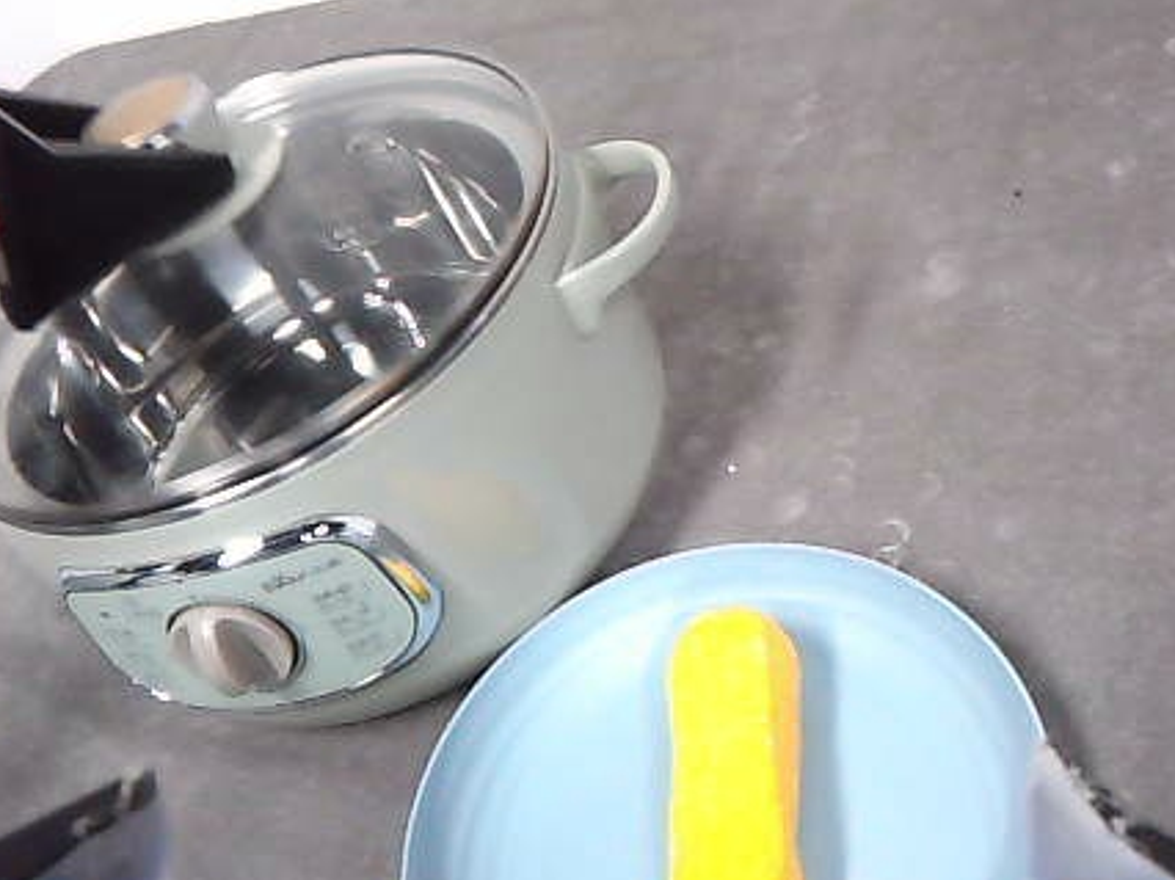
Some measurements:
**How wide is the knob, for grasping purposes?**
0.040 metres

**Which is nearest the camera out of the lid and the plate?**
The plate

